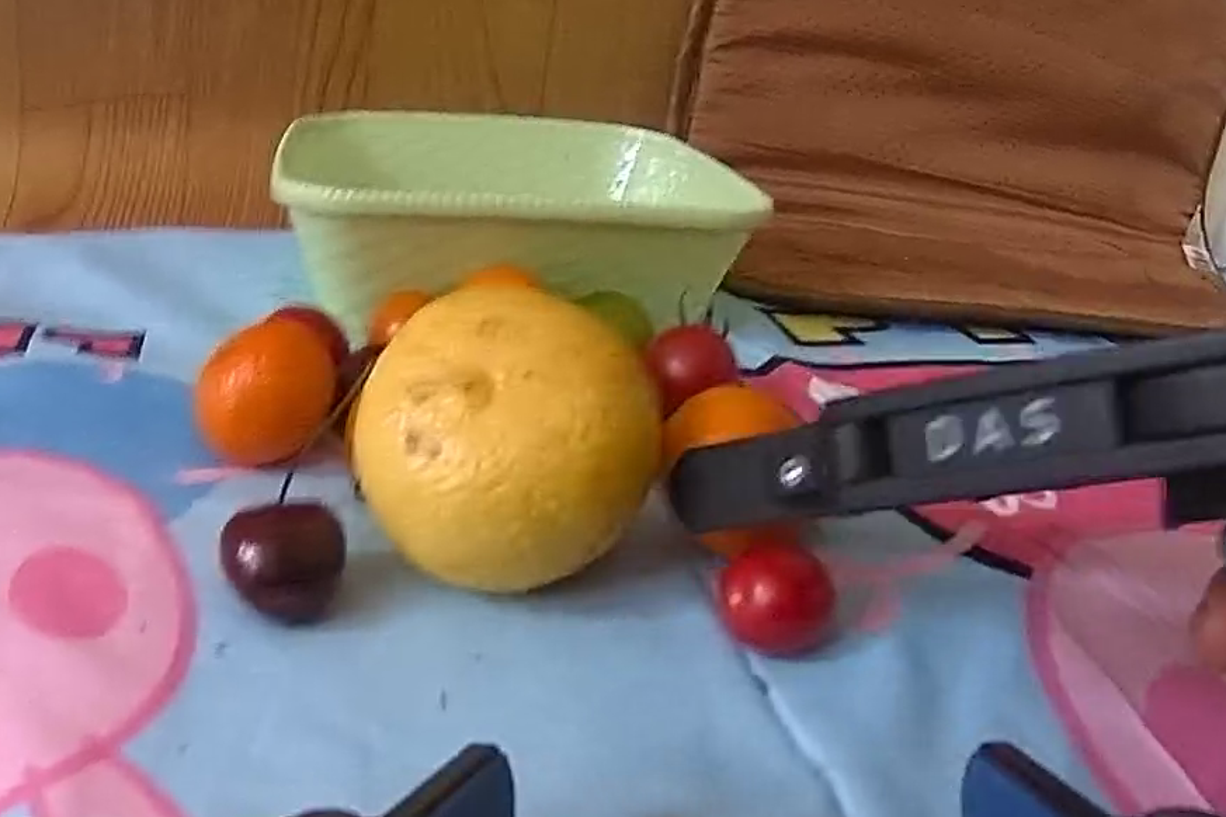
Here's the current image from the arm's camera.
Q: I need to know which of the brown cushion and the yellow fruit at (x=506, y=421) is farther from the camera. Answer in a sentence.
A: Looking at the brown cushion and the yellow fruit at (x=506, y=421), the one further back is the brown cushion.
Q: Distance from camera: which is greater, the pale green basket or the dark cherry at (x=288, y=548)? Answer in a sentence.
A: Of the pale green basket and the dark cherry at (x=288, y=548), the one farther from the camera is the pale green basket.
Q: What is the distance between the camera and the small red tomato at (x=780, y=598) (cm)? Answer in a sentence.
A: The small red tomato at (x=780, y=598) has a depth from the camera of 22.2cm.
Q: How wide does the hand have to open to take the small red tomato at (x=780, y=598) (cm)? Answer in a sentence.
A: In reality, the small red tomato at (x=780, y=598) is 2.6cm wide.
Q: Work out how far the yellow fruit at (x=506, y=421) is from the brown cushion at (x=975, y=84). I need it in cm. Answer in a sentence.
A: Measured in 3D, the distance from the yellow fruit at (x=506, y=421) to the brown cushion at (x=975, y=84) is 44.1cm.
Q: Before I do anything, I need to know how wide the yellow fruit at (x=506, y=421) is. I need it in cm. Answer in a sentence.
A: The estimated width of the yellow fruit at (x=506, y=421) is 6.4cm.
